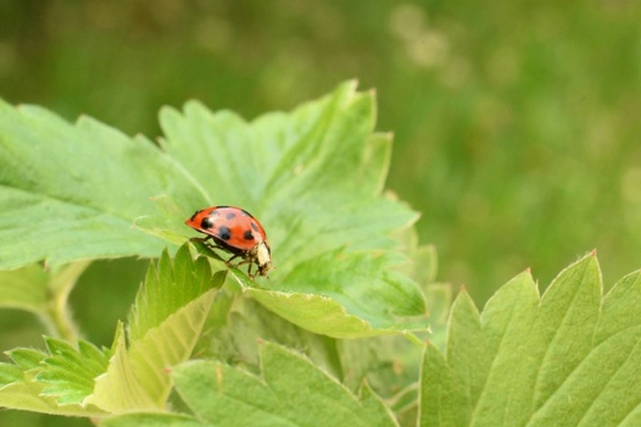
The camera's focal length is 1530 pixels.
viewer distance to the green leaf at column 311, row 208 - 129 millimetres.
